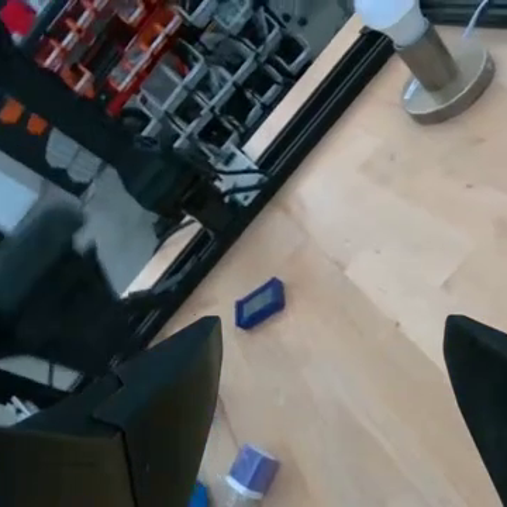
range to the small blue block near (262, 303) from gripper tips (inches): 16
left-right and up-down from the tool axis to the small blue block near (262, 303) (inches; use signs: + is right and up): (-2, -7)
